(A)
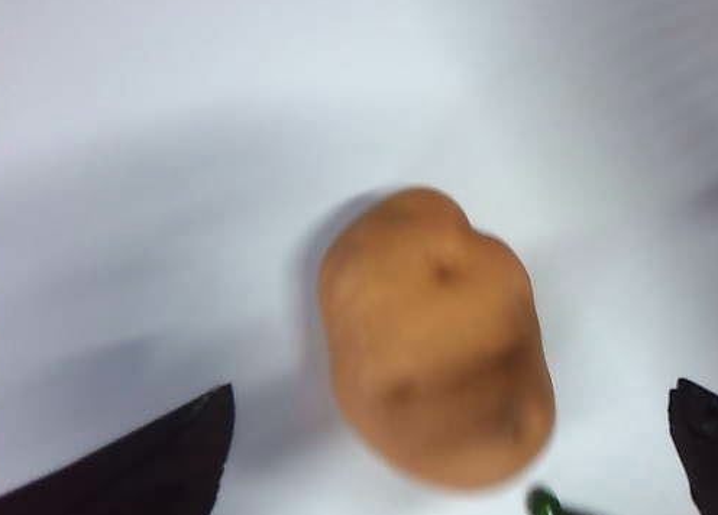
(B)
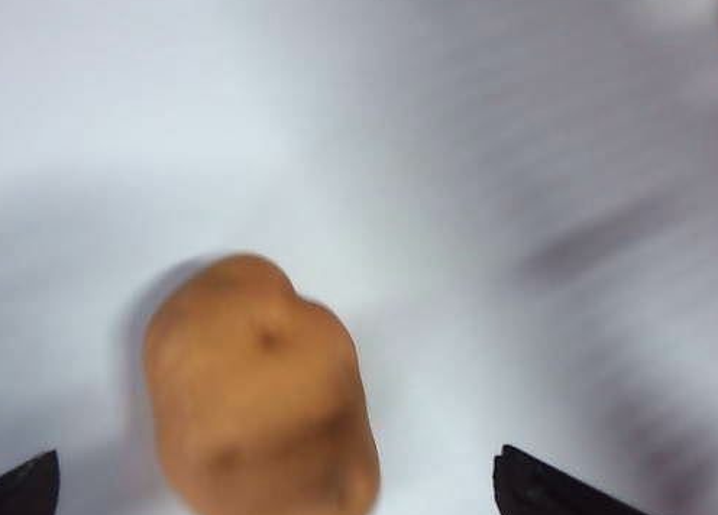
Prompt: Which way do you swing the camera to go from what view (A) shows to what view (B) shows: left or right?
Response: right

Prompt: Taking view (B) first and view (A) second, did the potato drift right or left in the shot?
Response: right

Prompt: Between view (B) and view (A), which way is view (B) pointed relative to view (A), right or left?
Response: right

